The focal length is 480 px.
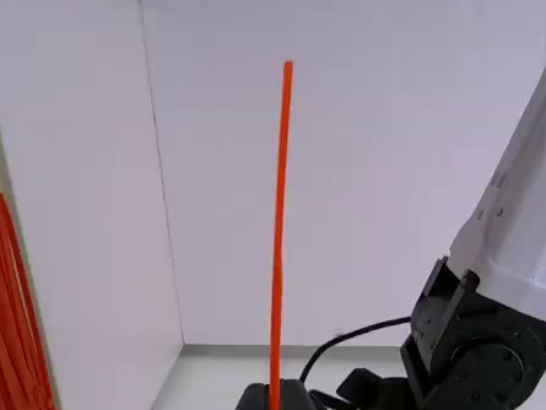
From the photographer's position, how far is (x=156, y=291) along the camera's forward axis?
30.84 inches

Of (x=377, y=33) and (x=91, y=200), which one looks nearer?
(x=91, y=200)

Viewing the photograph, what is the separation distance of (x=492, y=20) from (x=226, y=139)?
43.4cm

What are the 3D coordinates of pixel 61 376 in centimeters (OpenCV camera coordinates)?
(-22.4, 18.2, 50.0)

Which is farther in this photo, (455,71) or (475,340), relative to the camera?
(455,71)

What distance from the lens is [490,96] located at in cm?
73.5

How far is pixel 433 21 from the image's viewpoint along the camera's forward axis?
2.344ft

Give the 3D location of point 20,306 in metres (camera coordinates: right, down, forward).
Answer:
(-0.225, 0.090, 0.422)

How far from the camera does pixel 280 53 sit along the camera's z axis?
749 mm

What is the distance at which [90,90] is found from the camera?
581mm

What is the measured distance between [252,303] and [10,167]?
0.537 meters

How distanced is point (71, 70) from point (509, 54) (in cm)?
60.2

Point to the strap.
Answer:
[281, 241]

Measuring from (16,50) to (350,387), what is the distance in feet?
1.338

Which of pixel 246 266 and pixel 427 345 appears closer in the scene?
pixel 427 345

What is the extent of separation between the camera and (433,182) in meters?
0.782

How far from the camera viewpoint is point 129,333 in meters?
0.674

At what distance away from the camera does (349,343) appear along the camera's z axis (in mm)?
888
